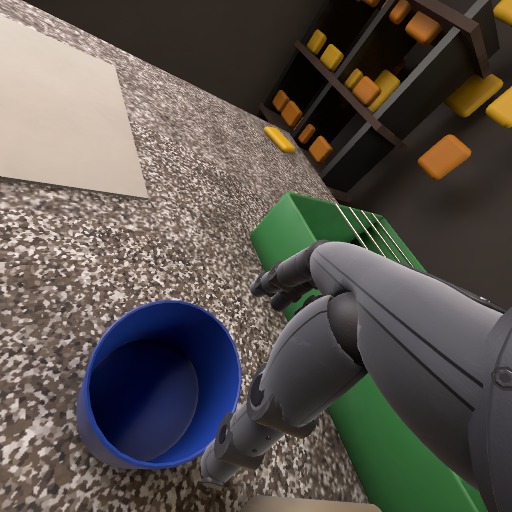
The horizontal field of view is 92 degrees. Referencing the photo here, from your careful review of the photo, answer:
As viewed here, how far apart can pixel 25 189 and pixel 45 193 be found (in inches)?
0.77

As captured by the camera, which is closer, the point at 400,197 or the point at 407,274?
the point at 407,274

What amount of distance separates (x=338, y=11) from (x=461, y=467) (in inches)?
79.66

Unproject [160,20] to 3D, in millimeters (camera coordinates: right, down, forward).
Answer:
(-479, -1181, 1228)

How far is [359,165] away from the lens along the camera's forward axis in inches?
55.36

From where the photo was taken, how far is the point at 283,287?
17.4 centimetres

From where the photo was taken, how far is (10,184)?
0.307m

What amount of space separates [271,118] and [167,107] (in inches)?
46.87

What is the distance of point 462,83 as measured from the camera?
116.2 centimetres

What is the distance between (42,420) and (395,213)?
5.608 feet

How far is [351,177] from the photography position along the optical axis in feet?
4.853

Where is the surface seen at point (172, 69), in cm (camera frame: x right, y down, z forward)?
(-48.4, -108.0, 141.8)

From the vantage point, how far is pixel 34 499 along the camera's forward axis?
0.183 metres

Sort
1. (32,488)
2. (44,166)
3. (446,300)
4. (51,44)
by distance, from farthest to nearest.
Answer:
(51,44)
(44,166)
(32,488)
(446,300)

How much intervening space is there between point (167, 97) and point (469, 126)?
1.461 meters

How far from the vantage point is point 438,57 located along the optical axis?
98.6 centimetres

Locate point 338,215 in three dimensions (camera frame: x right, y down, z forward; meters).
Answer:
(0.198, -0.097, 0.587)

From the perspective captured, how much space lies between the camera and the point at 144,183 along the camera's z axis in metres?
0.429

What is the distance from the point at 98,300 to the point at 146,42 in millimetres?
1578

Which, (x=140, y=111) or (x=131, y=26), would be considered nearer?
(x=140, y=111)

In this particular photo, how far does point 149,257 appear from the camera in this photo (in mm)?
356

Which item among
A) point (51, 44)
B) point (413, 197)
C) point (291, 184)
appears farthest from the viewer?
point (413, 197)

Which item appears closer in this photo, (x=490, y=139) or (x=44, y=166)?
(x=44, y=166)
